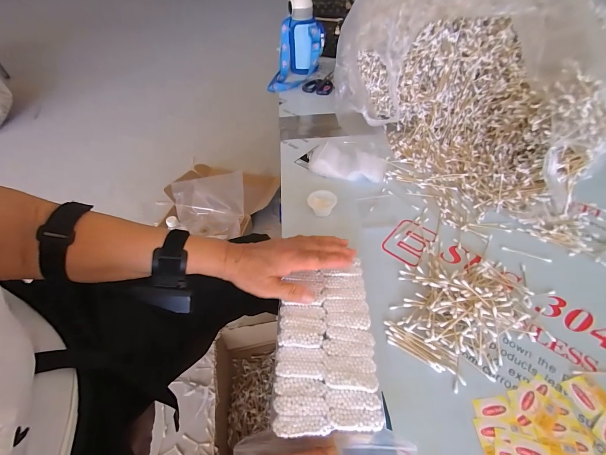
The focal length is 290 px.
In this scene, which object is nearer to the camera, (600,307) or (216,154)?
(600,307)

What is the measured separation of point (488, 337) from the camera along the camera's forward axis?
1.297 feet

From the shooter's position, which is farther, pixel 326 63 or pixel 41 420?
pixel 326 63

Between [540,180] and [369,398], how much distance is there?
52.5cm

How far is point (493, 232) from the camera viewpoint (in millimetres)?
516

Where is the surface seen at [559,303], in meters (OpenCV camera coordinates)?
(0.379, 0.112, 0.430)

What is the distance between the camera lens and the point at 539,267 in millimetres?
468

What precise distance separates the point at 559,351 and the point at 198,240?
0.489 meters

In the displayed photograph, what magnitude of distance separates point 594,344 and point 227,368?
74.8 centimetres

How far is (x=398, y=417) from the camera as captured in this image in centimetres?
34.8

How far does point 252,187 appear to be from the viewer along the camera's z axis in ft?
4.169

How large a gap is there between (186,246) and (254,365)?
0.583m

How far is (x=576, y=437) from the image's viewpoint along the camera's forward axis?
0.327 m

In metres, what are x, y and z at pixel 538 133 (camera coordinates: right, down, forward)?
(0.429, -0.172, 0.533)

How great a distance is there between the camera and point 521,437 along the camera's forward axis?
32.9cm

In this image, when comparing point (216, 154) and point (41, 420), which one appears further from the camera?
point (216, 154)

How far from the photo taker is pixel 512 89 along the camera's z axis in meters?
0.617

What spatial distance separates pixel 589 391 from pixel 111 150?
2.152 m

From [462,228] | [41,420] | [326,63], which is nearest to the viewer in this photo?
[41,420]

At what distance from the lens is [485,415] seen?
1.130 feet

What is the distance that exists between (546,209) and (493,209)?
0.084 metres

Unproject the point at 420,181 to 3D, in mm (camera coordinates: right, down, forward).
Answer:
(243, -94, 604)

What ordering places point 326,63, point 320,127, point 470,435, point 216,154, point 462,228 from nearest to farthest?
point 470,435, point 462,228, point 320,127, point 326,63, point 216,154
